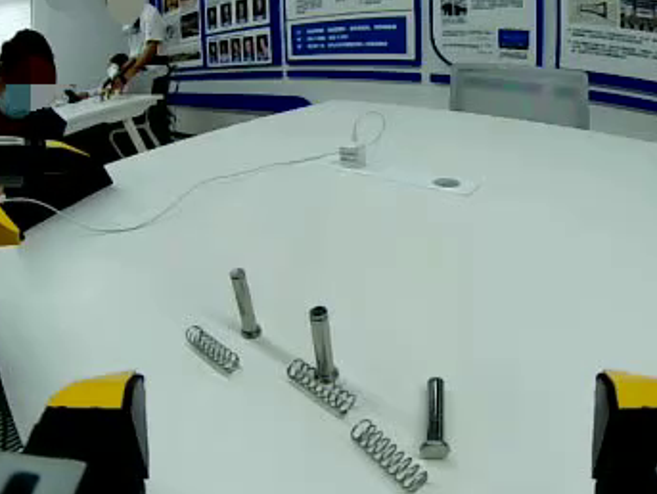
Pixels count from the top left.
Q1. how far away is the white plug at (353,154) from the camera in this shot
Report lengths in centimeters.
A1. It's about 64.3 cm away.

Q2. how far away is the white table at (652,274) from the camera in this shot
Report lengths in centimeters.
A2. It's about 31.3 cm away.

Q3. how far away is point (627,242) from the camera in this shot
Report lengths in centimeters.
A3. It's about 37.6 cm away.

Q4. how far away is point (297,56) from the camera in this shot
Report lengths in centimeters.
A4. It's about 281.9 cm away.

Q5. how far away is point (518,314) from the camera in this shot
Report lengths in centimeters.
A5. It's about 30.4 cm away.

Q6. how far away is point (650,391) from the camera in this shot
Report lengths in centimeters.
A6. It's about 7.7 cm away.

